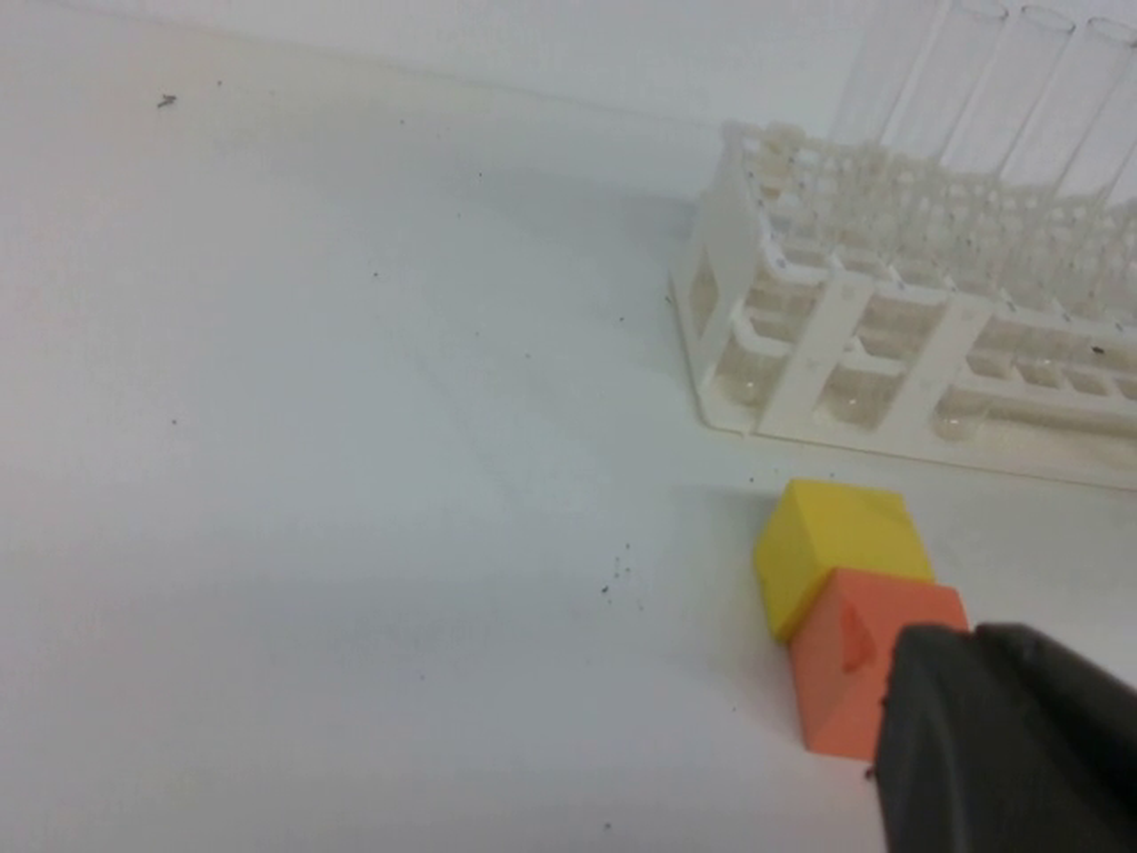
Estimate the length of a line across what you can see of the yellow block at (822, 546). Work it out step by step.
Actual size ≈ 5.0 cm
Edges: (757, 573), (907, 513)
Size in pixels = √((907 − 757)² + (573 − 513)²) = 162 px
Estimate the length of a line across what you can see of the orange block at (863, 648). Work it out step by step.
Actual size ≈ 5.2 cm
Edges: (803, 731), (913, 581)
Size in pixels = √((913 − 803)² + (731 − 581)²) = 186 px
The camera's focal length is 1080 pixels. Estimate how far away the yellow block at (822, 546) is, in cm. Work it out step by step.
Depth = focal length × actual size ÷ size in pixels = 1080 × 5.0 ÷ 162 = 33.3 cm
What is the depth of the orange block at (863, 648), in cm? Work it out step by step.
Depth = focal length × actual size ÷ size in pixels = 1080 × 5.2 ÷ 186 = 30.2 cm
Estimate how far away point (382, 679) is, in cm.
28.5
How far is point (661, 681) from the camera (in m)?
0.308
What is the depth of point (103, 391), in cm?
35.2
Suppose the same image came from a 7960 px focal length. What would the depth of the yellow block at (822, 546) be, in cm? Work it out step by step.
Depth = focal length × actual size ÷ size in pixels = 7960 × 5.0 ÷ 162 = 245.7 cm
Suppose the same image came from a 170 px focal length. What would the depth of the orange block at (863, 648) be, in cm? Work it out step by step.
Depth = focal length × actual size ÷ size in pixels = 170 × 5.2 ÷ 186 = 4.8 cm
